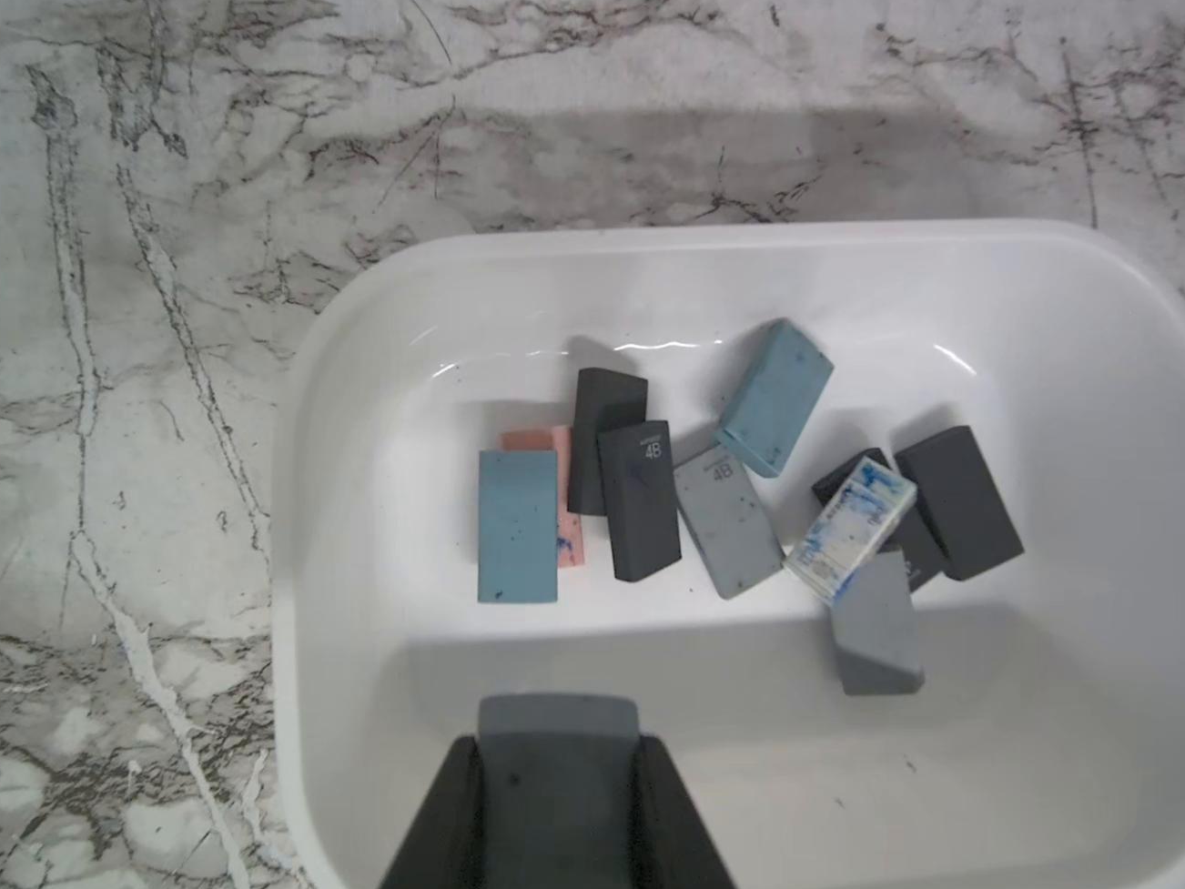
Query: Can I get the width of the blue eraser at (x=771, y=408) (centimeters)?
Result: approximately 2.4 centimeters
